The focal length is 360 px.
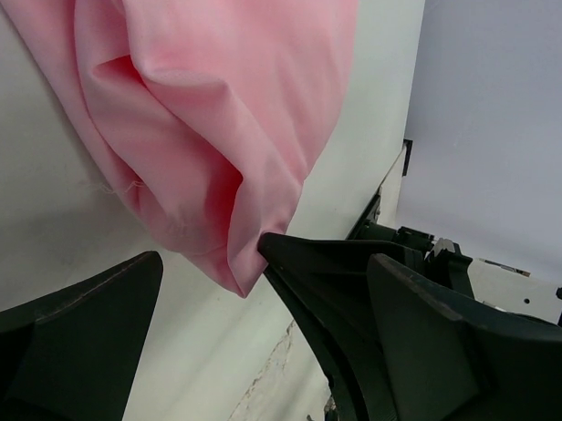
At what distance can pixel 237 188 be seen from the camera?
0.174 meters

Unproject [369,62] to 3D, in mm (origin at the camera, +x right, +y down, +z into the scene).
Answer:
(114, -190, 460)

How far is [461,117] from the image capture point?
29.65 inches

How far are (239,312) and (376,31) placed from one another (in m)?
0.375

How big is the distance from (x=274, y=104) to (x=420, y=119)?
68.0 centimetres

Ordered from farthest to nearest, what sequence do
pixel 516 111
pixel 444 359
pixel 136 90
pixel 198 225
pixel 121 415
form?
pixel 516 111
pixel 198 225
pixel 136 90
pixel 121 415
pixel 444 359

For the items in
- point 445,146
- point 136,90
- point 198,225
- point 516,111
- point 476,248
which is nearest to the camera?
point 136,90

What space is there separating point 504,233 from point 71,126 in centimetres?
91.6

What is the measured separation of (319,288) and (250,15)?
0.142 metres

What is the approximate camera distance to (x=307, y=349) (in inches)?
22.41

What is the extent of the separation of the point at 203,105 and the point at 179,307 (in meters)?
0.158

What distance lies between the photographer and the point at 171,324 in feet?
0.804

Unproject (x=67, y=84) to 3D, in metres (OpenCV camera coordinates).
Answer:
(-0.083, -0.049, 0.138)

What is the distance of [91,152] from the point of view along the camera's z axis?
0.501 feet

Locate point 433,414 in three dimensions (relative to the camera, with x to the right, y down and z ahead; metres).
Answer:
(0.039, 0.052, 0.090)

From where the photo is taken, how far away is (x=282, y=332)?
447 mm

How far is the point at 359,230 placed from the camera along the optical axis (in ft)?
2.065

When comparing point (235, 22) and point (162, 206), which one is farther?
point (235, 22)

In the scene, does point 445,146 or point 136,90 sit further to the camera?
point 445,146

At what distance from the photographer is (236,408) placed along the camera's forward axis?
0.387 m

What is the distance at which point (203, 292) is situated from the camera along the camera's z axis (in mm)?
270

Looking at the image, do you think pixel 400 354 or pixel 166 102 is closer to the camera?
pixel 400 354

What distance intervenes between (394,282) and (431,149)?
79.0cm
